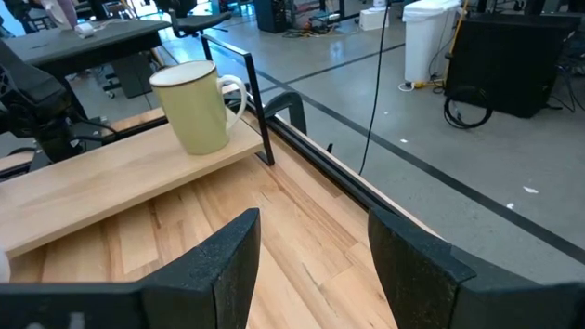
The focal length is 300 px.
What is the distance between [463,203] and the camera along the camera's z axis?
1440mm

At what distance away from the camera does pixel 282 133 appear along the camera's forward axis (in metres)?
0.55

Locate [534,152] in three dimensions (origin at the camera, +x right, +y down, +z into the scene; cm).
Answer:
(135.8, -6.5, 168.9)

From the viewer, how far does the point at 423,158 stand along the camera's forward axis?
1757mm

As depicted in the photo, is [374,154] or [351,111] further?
[351,111]

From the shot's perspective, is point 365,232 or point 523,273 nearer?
point 365,232

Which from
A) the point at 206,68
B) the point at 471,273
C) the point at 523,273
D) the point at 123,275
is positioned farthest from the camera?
the point at 523,273

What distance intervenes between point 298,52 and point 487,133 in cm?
247.4

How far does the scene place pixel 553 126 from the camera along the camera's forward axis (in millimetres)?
1866

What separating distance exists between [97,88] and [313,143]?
380.2 centimetres

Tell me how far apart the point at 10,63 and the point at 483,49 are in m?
2.32

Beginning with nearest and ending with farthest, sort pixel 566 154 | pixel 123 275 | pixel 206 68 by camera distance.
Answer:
pixel 123 275 → pixel 206 68 → pixel 566 154

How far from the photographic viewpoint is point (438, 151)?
1.79m

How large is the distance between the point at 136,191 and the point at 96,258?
3.78 inches

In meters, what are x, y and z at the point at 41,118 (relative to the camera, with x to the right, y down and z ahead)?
(-0.406, -0.074, 0.479)

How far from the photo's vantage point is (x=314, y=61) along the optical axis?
11.045 ft

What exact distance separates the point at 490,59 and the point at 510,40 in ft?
0.47

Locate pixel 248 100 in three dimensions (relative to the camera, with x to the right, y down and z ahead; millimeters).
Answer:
(-97, -140, 665)

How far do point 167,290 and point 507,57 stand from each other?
241.4cm

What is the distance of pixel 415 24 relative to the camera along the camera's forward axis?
238.2 centimetres

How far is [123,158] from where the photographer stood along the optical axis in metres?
0.48

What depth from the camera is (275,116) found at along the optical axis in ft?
1.94

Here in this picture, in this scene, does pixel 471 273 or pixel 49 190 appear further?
pixel 49 190
